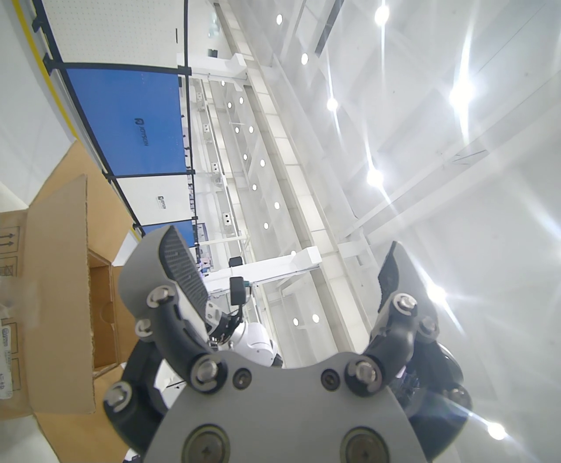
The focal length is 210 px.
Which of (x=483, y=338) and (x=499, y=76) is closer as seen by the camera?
(x=499, y=76)

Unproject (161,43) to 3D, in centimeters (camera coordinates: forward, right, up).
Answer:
(166.5, -107.6, 160.3)

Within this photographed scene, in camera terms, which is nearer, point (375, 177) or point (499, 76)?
point (499, 76)

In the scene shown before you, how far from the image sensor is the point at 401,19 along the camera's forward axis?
3195mm

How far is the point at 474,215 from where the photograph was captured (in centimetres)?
296.6

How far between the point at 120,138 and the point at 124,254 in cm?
176.6

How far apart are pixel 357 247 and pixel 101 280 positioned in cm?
476.6

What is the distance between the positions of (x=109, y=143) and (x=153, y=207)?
4.186 feet

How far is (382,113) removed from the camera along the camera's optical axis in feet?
12.650

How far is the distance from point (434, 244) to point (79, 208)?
14.115 feet

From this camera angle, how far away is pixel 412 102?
3384 millimetres

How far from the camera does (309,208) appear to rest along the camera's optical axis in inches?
213.82

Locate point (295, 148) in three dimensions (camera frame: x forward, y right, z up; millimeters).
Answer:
(5948, 252, 2368)

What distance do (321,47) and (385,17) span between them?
5.759 feet

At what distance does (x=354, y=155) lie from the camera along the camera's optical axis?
14.942 ft

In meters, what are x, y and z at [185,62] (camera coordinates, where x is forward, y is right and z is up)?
(1.838, -0.938, 1.561)

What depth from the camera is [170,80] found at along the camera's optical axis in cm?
191.6

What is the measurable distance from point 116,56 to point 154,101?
0.447 meters

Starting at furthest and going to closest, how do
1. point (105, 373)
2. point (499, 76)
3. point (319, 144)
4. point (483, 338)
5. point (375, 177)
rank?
point (319, 144)
point (375, 177)
point (483, 338)
point (499, 76)
point (105, 373)

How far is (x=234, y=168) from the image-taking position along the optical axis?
7.548m

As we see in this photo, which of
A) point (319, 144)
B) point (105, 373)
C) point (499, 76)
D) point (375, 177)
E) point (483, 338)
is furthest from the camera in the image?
point (319, 144)

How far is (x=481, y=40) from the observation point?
7.889 feet

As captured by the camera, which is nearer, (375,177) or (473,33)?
(473,33)
